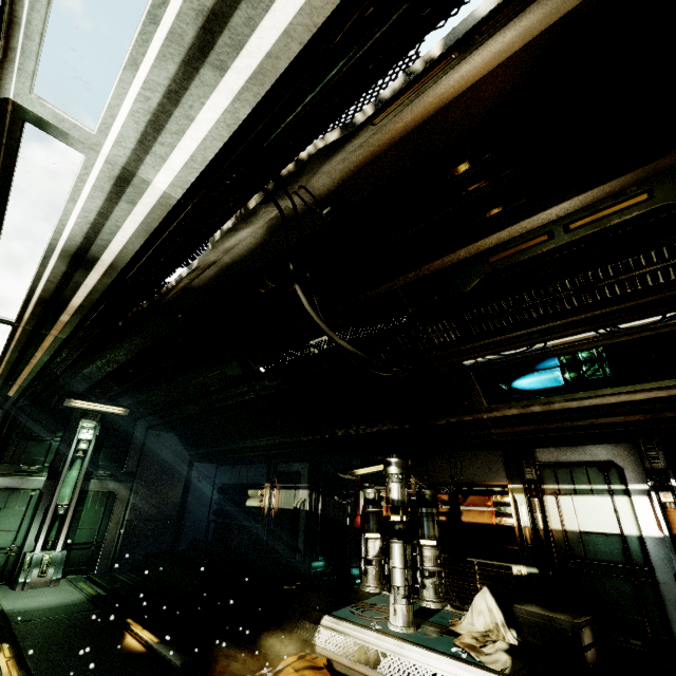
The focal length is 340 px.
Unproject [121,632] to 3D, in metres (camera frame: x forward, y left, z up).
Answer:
(5.77, 3.69, -5.02)

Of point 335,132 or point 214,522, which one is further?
point 214,522

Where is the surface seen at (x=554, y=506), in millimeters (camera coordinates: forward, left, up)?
(5426, -3467, -2704)

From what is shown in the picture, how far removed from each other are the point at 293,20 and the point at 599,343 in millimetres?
4640

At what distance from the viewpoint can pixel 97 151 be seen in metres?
2.04

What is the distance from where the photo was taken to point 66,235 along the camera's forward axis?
8.96 feet

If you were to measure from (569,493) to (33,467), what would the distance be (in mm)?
12568

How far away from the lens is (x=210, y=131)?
1.91 metres

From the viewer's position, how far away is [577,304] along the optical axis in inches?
141

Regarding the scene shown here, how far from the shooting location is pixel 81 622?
612cm

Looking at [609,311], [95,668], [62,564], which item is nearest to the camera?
[609,311]

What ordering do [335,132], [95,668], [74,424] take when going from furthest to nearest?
[74,424] > [95,668] > [335,132]

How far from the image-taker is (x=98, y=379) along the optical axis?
28.9 feet

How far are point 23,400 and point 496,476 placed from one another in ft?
37.3

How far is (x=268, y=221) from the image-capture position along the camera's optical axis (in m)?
3.41

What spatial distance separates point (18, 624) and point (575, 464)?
989cm

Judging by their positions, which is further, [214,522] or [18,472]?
[214,522]

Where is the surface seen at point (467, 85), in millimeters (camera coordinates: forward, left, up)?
(2238, -857, 1675)

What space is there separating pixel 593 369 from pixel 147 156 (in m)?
5.80

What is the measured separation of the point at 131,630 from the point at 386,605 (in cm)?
442

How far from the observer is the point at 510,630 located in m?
4.72

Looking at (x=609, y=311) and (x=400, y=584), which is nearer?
(x=609, y=311)

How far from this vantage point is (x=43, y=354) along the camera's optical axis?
5.22 metres
